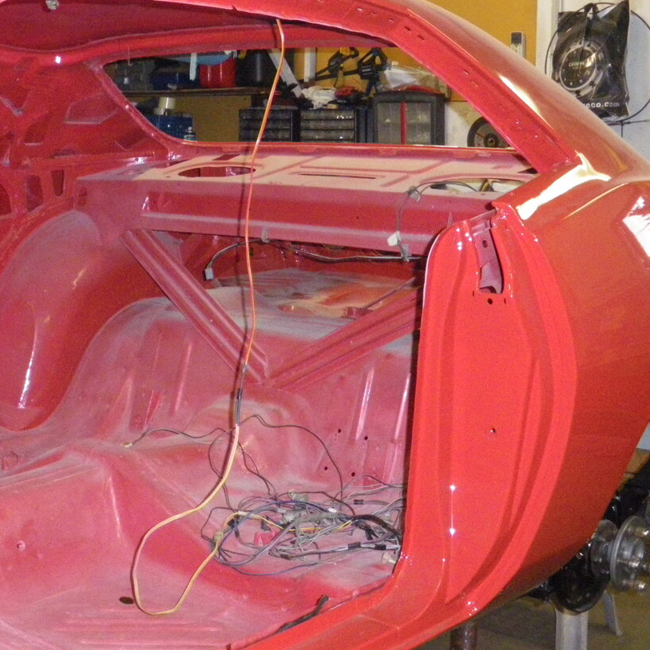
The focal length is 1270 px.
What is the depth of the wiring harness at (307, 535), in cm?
210.0
